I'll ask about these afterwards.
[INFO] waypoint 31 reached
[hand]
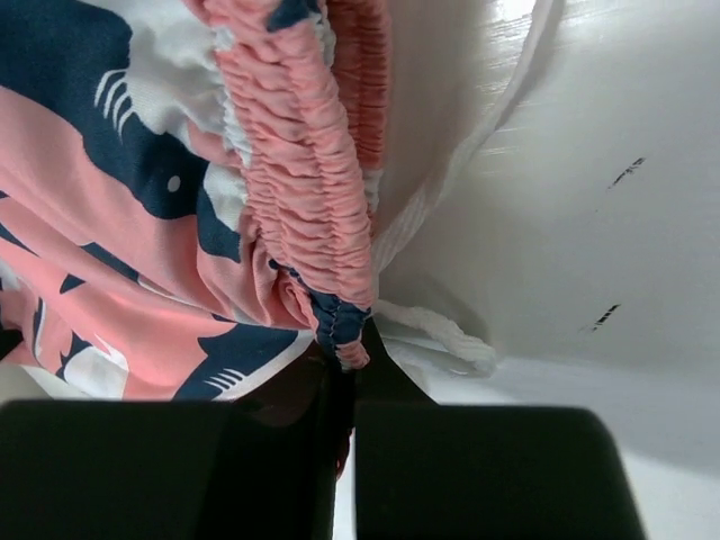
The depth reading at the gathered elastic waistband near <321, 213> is 96 millimetres.
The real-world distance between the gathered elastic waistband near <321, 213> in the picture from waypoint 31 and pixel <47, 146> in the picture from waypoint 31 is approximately 79 millimetres.
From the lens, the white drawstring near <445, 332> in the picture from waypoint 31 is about 138 millimetres away.
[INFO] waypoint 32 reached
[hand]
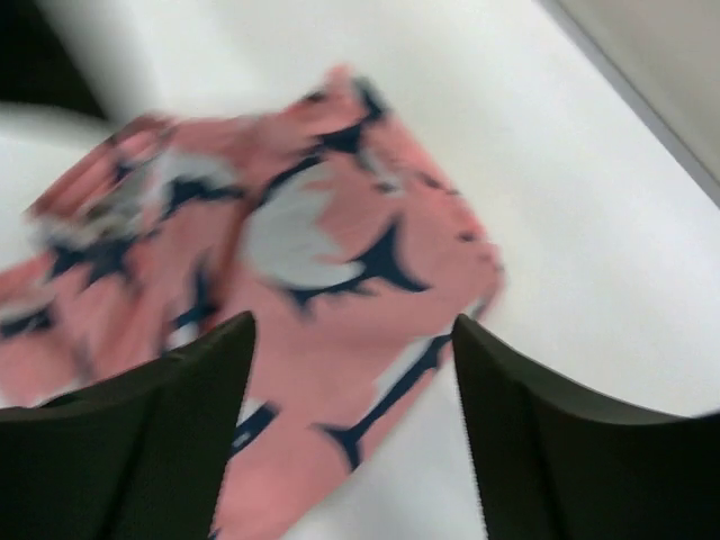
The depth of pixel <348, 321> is 271 millimetres.
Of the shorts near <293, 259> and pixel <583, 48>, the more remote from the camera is pixel <583, 48>.
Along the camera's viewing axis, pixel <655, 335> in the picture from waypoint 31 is 105 millimetres out.
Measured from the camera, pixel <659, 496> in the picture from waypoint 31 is 138 millimetres away.
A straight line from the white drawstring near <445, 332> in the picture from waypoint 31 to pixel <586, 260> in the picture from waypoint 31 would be 49 millimetres long.
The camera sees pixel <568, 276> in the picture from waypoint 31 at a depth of 108 millimetres.
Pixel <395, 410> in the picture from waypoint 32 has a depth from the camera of 295 millimetres.
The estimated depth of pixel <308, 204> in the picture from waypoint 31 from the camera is 95 millimetres.
